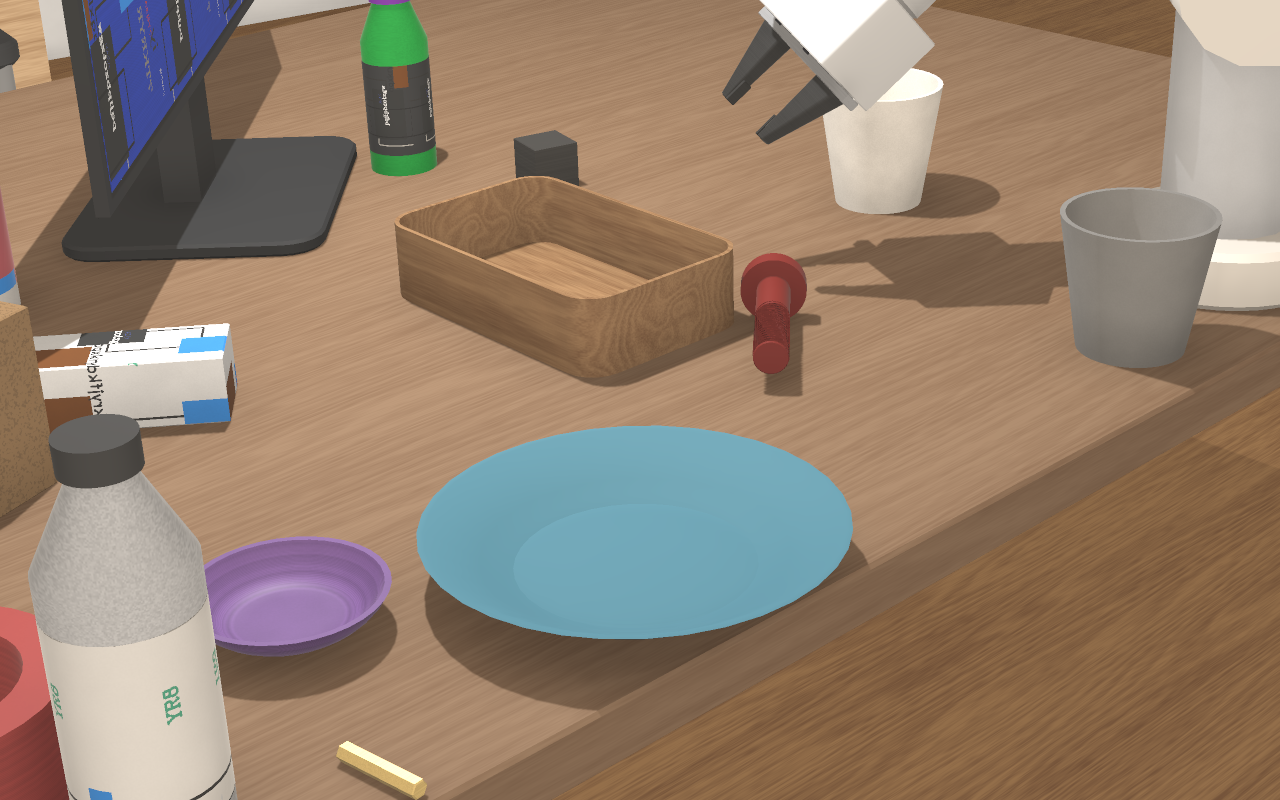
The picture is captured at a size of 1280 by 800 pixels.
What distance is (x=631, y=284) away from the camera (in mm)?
1198

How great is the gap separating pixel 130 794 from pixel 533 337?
46.0 centimetres

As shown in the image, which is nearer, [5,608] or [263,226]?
[5,608]

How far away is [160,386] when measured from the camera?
1.037 metres

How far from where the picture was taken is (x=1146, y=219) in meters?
1.107

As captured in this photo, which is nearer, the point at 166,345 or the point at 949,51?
the point at 166,345

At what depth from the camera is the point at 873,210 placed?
1.302 meters

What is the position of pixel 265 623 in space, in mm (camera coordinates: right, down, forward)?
(-162, 97, 859)

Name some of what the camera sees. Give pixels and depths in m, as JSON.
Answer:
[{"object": "plate", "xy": [634, 532], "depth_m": 0.921}, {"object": "block", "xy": [547, 156], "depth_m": 1.348}]

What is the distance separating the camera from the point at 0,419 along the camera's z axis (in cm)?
94.9

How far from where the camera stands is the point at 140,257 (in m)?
1.264

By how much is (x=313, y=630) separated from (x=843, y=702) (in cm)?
111.3

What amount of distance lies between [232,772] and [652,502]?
279 millimetres

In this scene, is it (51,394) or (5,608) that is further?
(51,394)

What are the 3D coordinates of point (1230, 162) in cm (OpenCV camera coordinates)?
(33.5, -13.5, 112.8)

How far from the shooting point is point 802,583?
843 mm

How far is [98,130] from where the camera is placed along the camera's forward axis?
105.2cm

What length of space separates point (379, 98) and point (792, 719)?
0.782m
